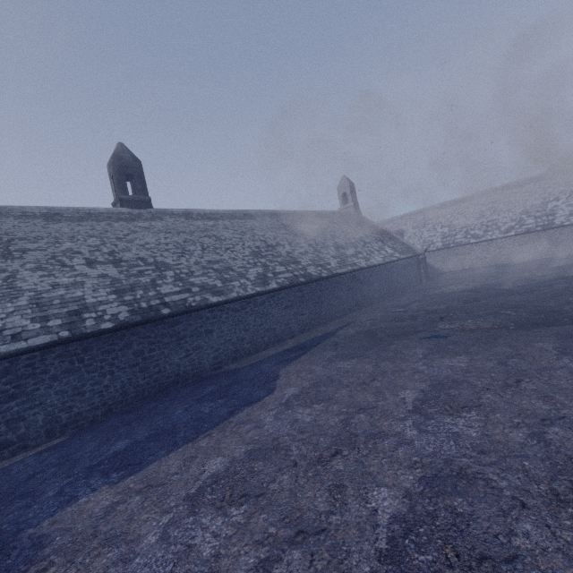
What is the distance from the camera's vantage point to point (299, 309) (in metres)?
16.2

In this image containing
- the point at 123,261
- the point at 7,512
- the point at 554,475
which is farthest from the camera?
the point at 123,261

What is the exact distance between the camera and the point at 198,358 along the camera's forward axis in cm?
1190

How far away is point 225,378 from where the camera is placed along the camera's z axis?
11141 millimetres

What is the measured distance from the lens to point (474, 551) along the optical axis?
3.23 meters

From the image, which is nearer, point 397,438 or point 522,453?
point 522,453

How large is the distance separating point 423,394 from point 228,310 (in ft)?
28.7

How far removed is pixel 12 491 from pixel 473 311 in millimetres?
17026

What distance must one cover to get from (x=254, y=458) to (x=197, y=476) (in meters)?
1.12

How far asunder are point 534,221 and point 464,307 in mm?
23335

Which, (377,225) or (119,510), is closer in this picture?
(119,510)

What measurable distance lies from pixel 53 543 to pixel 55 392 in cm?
538

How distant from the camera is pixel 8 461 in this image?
777 cm

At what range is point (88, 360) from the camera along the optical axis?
30.7ft

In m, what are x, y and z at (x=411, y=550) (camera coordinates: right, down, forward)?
(1.47, 3.11, 3.38)

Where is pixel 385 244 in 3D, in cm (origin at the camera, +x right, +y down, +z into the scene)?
(932, -392, 2700)

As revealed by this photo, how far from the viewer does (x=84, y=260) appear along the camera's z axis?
12.0 meters

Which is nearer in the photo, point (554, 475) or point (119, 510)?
point (554, 475)

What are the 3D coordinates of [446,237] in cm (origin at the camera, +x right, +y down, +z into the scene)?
(1996, -609, 3578)

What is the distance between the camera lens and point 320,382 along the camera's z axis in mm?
8828

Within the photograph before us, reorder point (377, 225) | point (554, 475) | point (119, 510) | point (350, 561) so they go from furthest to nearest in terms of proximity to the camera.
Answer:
point (377, 225) > point (119, 510) > point (554, 475) > point (350, 561)

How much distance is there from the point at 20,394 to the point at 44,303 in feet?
9.75

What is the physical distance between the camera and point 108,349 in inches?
385
